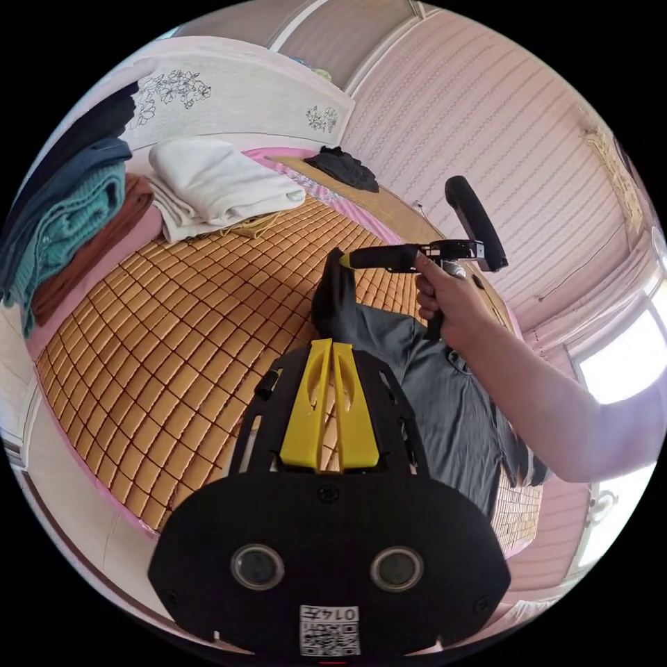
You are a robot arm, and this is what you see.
> what's the real distance the spot at [481, 431] to the spot at [338, 240]
In inches, please.
My estimate is 24.9 in.
> So is the spot at [481, 431] further from the camera than 30 in, would you say? Reply YES or NO.
NO
> Report the depth value at the spot at [338, 240]. In inches, please.
That's 18.4 in.
> I'm wondering how far the spot at [451, 474] is from the spot at [199, 425]. In inches, please.
~17.1 in
